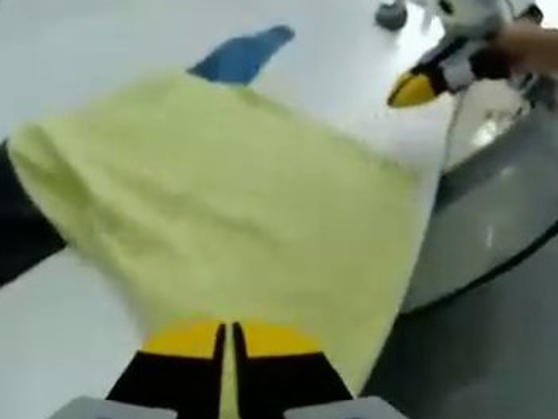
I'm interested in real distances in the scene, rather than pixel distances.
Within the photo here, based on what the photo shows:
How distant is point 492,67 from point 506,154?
100mm

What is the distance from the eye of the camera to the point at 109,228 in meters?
0.23

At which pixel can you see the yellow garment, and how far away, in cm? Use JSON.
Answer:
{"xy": [217, 204], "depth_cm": 27.7}

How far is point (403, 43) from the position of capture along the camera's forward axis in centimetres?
81.6

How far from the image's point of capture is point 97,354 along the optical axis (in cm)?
17.4

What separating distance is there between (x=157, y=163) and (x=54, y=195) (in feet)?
0.32

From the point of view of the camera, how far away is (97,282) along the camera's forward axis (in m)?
0.21

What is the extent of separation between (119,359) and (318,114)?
0.36m

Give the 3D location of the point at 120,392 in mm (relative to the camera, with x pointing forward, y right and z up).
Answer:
(64, -34, -44)

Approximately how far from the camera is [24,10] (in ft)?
1.74

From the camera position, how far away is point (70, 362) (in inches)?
6.48

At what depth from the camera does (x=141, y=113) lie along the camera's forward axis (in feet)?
1.08

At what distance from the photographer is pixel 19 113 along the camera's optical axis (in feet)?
0.97

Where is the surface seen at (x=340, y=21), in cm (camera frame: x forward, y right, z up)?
(81.0, 18.7, 50.3)

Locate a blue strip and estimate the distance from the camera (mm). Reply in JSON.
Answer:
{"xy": [241, 54], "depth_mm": 476}

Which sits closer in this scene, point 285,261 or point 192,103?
point 285,261

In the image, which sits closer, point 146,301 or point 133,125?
point 146,301

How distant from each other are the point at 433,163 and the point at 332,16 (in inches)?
25.19

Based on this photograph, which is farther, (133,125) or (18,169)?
(133,125)
